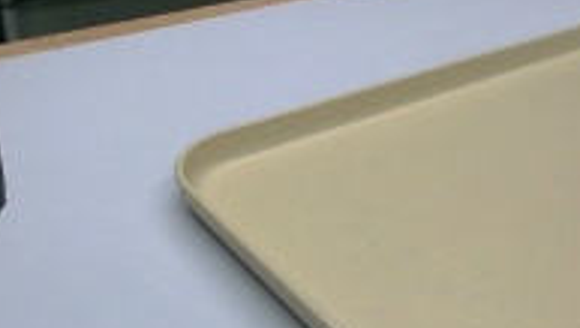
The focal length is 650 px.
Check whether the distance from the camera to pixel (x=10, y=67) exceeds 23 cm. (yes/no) yes
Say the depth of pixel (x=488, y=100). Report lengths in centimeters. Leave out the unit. 32.7
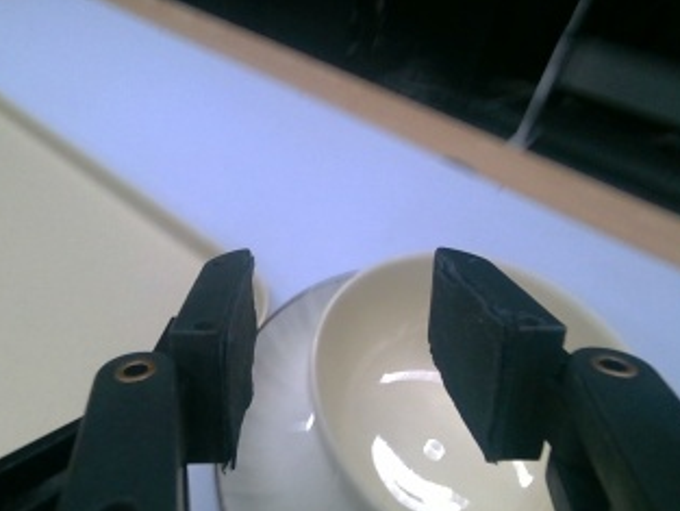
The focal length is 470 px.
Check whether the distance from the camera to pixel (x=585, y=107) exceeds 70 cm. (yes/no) yes
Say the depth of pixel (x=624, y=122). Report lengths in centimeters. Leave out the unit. 164.4
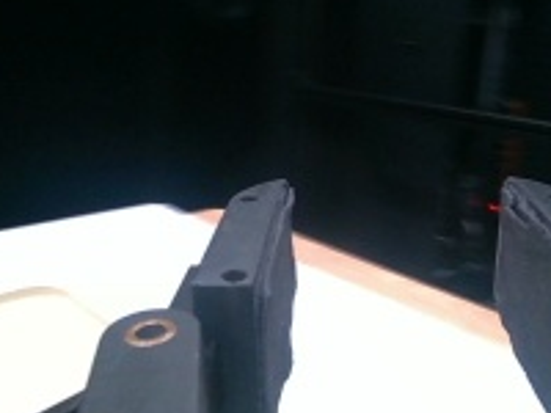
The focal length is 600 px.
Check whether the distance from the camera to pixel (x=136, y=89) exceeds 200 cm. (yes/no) no
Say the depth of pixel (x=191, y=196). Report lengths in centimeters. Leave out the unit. 152.6
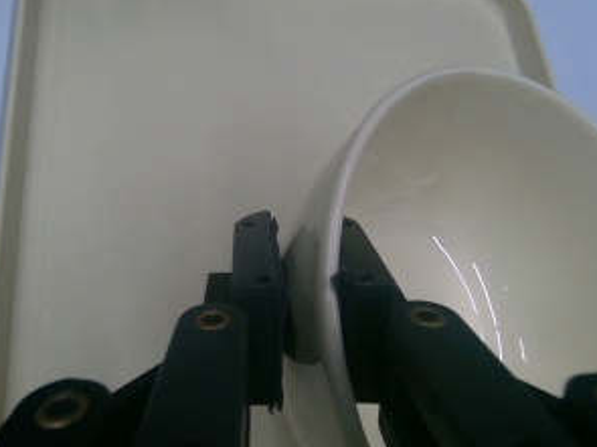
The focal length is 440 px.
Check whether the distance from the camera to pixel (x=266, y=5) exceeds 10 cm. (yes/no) yes
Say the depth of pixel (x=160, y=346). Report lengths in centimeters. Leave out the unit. 16.8
